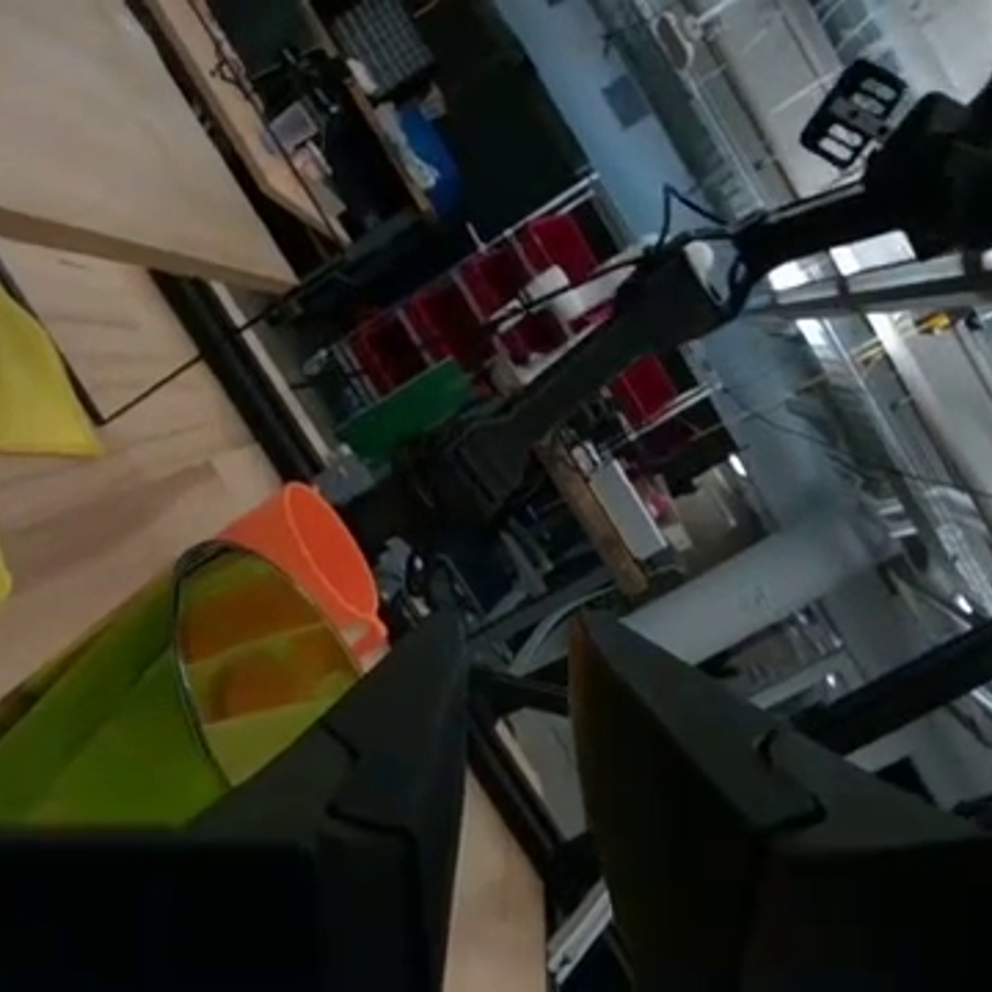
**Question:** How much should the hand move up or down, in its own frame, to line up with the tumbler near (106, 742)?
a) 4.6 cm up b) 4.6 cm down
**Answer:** b) 4.6 cm down

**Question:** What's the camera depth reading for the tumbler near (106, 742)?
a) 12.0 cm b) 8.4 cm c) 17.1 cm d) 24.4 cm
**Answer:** c) 17.1 cm

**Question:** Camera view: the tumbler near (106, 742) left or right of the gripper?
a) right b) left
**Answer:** b) left

